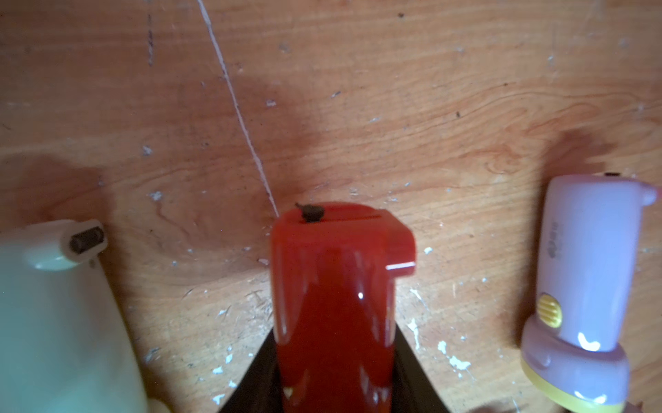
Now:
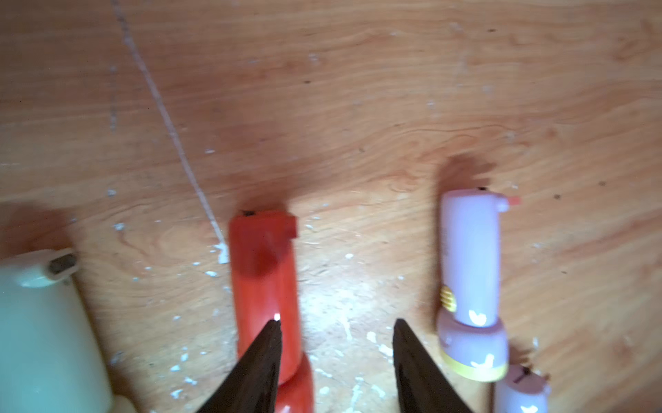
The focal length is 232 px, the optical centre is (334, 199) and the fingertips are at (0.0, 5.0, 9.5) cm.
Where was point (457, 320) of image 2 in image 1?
[559, 338]
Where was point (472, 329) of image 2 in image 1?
[579, 351]
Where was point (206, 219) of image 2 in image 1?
[262, 193]
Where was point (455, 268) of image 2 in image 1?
[565, 275]
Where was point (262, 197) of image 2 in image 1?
[331, 169]
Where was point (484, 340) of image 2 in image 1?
[596, 368]
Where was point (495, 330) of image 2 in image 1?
[613, 358]
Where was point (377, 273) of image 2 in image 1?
[457, 273]
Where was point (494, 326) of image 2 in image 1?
[610, 352]
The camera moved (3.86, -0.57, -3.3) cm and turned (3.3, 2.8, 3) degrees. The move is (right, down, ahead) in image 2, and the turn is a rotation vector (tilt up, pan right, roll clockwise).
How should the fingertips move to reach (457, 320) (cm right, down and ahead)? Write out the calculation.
Match in image 1: (559, 338)
Lens distortion: small
Without the rotation = (559, 338) rotated by (-3.3, -2.8, -3) degrees = (552, 338)
Disparity in x = 552 - 457 = 95 px
Pixels from centre = 552 - 334 = 218 px
Depth = (focal length * move right - pixels from centre * move ahead) / disparity = (232 * 3.86 - 218 * (-3.3)) / 95 = (895.52 - (-719.4)) / 95 = 1614.92 / 95 = 17.0 cm
Right of the camera: about 8.9 cm
Down from the camera: about 8.4 cm
From the fingertips = (right, down, depth) - fingertips = (8.9, 8.4, 17.0) - (0.0, 5.0, 9.5) = (8.9, 3.4, 7.5) cm
Between the fingers? no
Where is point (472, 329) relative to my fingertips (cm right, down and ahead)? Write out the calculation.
Match in image 1: (579, 351)
Lens distortion: small
Without the rotation = (579, 351) rotated by (-3.3, -2.8, -3) degrees = (572, 350)
Disparity in x = 572 - 472 = 100 px
Pixels from centre = 572 - 334 = 238 px
Depth = (focal length * move right - pixels from centre * move ahead) / disparity = (232 * 3.86 - 238 * (-3.3)) / 100 = (895.52 - (-785.4)) / 100 = 1680.92 / 100 = 16.8 cm
Right of the camera: about 9.9 cm
Down from the camera: about 8.9 cm
From the fingertips = (right, down, depth) - fingertips = (9.9, 8.9, 16.8) - (0.0, 5.0, 9.5) = (9.9, 3.9, 7.3) cm
Between the fingers? no
